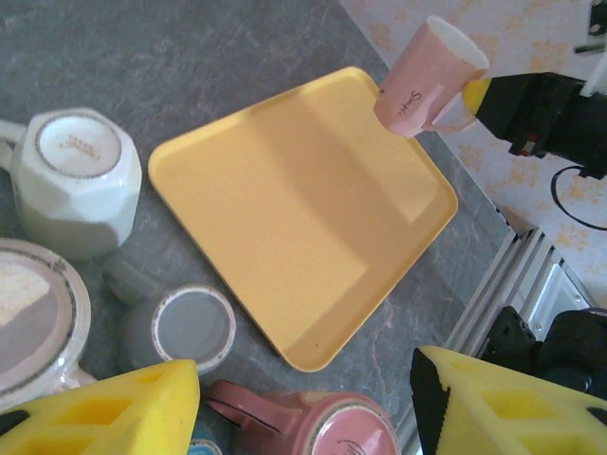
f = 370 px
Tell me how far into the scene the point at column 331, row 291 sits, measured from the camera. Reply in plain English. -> The estimated depth of the point at column 331, row 291 from the camera is 41.0 cm.
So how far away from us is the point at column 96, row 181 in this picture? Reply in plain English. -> The point at column 96, row 181 is at a depth of 22.4 cm.
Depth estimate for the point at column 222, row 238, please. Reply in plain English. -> Measured from the camera, the point at column 222, row 238 is 36.9 cm away.
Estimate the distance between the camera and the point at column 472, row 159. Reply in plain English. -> The camera sees the point at column 472, row 159 at a depth of 69.8 cm.
